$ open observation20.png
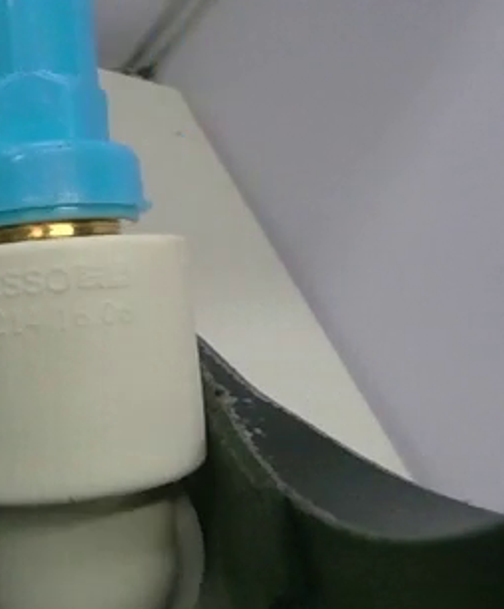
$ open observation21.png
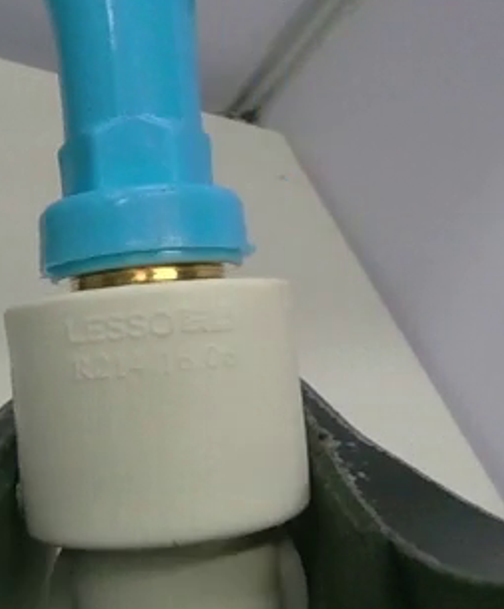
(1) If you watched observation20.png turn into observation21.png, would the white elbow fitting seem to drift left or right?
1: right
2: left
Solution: 1
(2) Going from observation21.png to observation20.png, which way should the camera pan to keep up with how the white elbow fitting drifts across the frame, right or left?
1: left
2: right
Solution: 1
